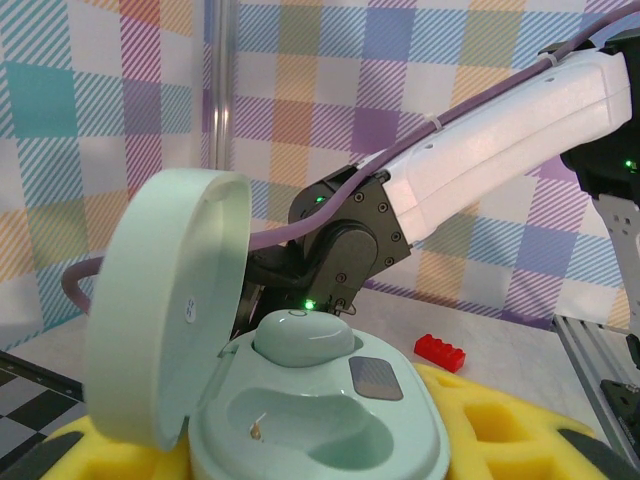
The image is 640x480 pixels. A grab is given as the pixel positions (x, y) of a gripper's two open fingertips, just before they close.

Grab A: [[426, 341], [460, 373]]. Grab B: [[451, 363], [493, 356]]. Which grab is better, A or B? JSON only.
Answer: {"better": "A", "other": "finger_hits_object"}

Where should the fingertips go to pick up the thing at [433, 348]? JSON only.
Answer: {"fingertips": [[428, 366], [472, 358]]}

